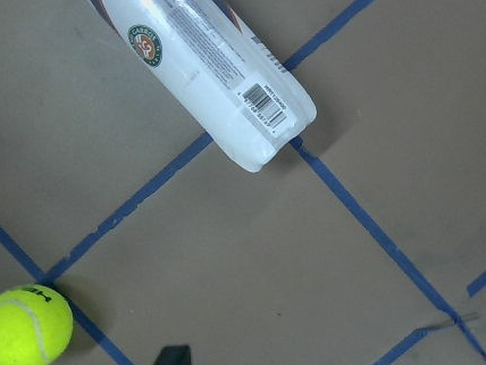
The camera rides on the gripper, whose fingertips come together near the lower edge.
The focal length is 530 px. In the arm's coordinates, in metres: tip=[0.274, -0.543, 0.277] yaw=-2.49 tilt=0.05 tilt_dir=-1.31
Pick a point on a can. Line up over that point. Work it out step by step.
Can: pixel (179, 26)
Going straight down, the gripper lands at: (321, 214)
Error right in the image ≈ -0.093 m
Error up in the image ≈ 0.140 m
Image right, in the arm's axes = (cos(yaw), sin(yaw)) = (cos(-2.49), sin(-2.49)) = (-0.795, -0.606)
Image up, in the arm's axes = (-sin(yaw), cos(yaw)) = (0.606, -0.795)
Move = error right × image right + error up × image up = -0.093 × (-0.795, -0.606) + 0.140 × (0.606, -0.795) = (0.159, -0.055) m
Goal = tip + move = (0.274, -0.543) + (0.159, -0.055) = (0.433, -0.598) m
Length of the move = √(0.159² + (-0.055)²) = 0.168 m
Already lined up (within 0.02 m)? 0.168 ≥ 0.02, so no
